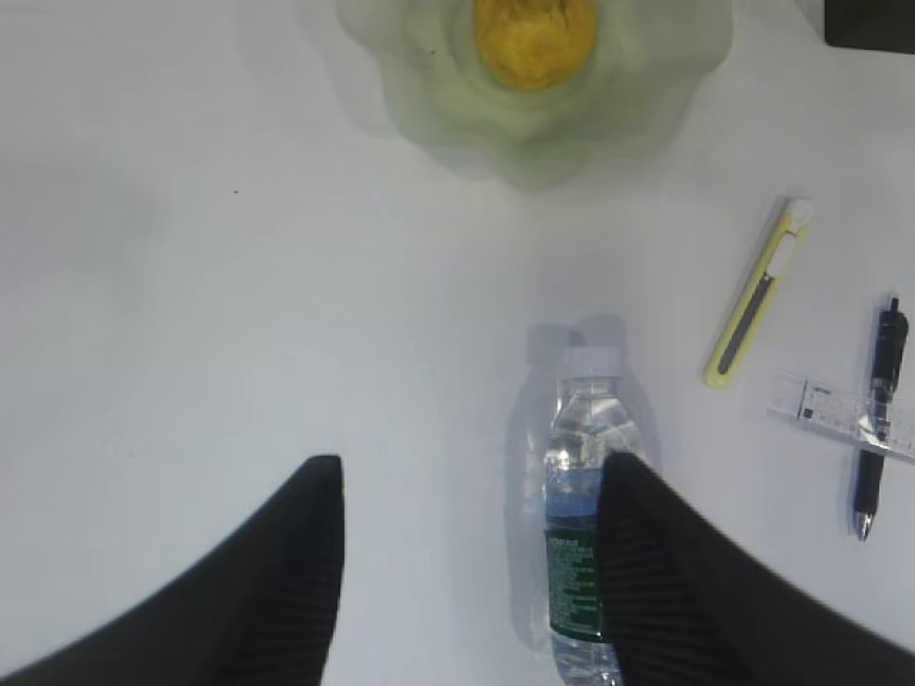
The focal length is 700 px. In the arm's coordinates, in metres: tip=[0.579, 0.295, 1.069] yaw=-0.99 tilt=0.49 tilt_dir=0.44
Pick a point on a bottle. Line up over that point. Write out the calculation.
Bottle: pixel (592, 425)
Where the gripper would land: (425, 438)
Offset right in the picture ≈ 0.088 m
Offset up in the picture ≈ 0.010 m
Picture right, in the arm's axes = (cos(yaw), sin(yaw)) = (cos(-0.99), sin(-0.99)) = (0.549, -0.836)
Picture up, in the arm's axes = (-sin(yaw), cos(yaw)) = (0.836, 0.549)
Move = offset right × picture right + offset up × picture up = 0.088 × (0.549, -0.836) + 0.010 × (0.836, 0.549) = (0.057, -0.068) m
Target = tip + move = (0.579, 0.295) + (0.057, -0.068) = (0.636, 0.227) m
Distance to move = √(0.057² + (-0.068)²) = 0.089 m
Lined up already (within 0.02 m)? 0.089 ≥ 0.02, so no
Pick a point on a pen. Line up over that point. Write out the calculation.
Pen: pixel (894, 325)
Where the gripper would land: (425, 438)
Offset right in the picture ≈ 0.283 m
Offset up in the picture ≈ 0.070 m
Picture right, in the arm's axes = (cos(yaw), sin(yaw)) = (cos(-0.99), sin(-0.99)) = (0.549, -0.836)
Picture up, in the arm's axes = (-sin(yaw), cos(yaw)) = (0.836, 0.549)
Move = offset right × picture right + offset up × picture up = 0.283 × (0.549, -0.836) + 0.070 × (0.836, 0.549) = (0.214, -0.198) m
Target = tip + move = (0.579, 0.295) + (0.214, -0.198) = (0.793, 0.097) m
Distance to move = √(0.214² + (-0.198)²) = 0.292 m
Lined up already (within 0.02 m)? 0.292 ≥ 0.02, so no
